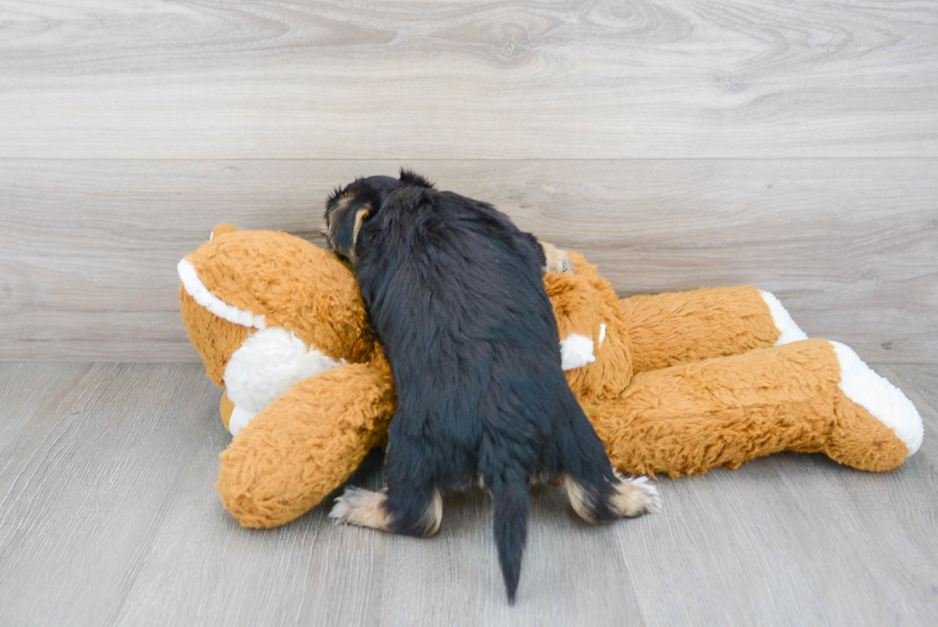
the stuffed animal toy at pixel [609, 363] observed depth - 69.9 cm.
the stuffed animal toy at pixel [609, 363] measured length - 56.0 cm.
